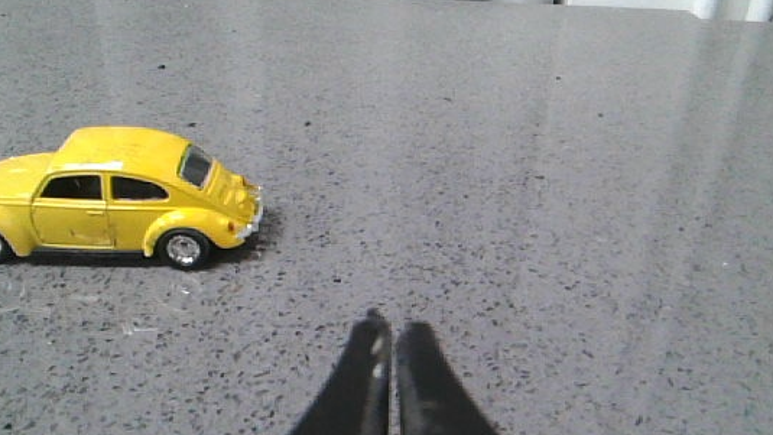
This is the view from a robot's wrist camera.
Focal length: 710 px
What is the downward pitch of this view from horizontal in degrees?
31
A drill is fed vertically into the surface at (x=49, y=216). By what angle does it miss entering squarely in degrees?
86
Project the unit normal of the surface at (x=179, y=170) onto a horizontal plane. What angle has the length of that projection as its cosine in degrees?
66
